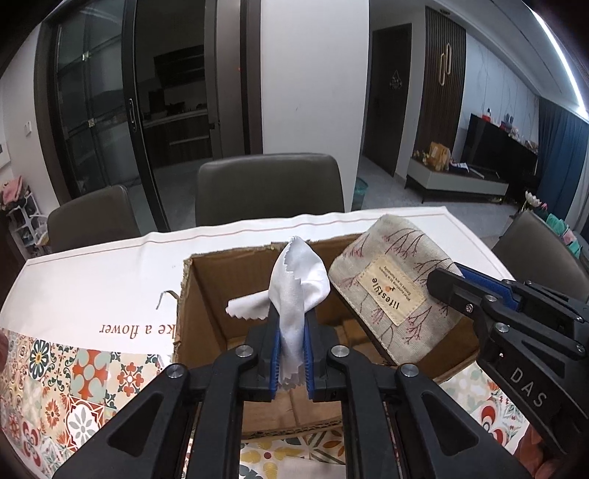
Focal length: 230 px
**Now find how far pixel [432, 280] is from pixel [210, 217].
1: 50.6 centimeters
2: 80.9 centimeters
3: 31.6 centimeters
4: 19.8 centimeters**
1

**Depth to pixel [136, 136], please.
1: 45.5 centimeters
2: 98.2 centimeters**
2

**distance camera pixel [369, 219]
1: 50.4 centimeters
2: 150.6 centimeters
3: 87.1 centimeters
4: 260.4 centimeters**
1

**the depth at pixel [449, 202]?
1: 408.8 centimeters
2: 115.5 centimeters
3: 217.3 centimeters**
3

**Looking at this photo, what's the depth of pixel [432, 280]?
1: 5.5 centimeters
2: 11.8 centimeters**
2

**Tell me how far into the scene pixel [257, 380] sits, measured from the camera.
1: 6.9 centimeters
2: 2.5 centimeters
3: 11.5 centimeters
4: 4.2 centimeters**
1

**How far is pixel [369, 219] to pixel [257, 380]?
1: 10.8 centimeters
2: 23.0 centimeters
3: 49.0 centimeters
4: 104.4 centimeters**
3

